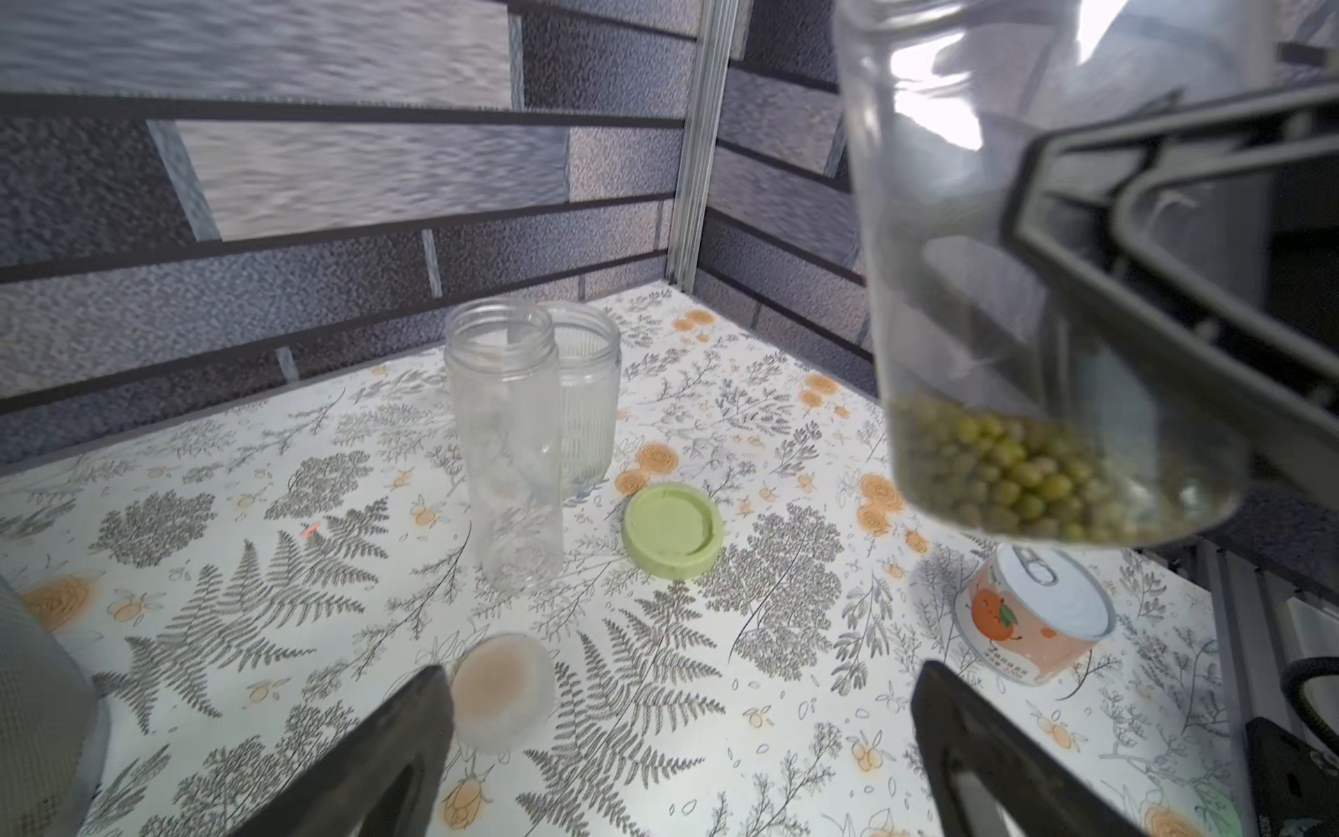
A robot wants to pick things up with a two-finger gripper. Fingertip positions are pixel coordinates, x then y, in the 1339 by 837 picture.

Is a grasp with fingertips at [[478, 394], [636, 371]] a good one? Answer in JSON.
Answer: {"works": false, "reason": "finger_hits_object"}

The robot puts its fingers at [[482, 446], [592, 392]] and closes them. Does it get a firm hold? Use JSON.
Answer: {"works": false, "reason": "slips"}

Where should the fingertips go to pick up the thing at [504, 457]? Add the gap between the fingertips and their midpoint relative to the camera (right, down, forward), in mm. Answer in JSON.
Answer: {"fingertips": [[424, 379], [578, 373]], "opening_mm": 76, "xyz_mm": [-91, -20, 249]}

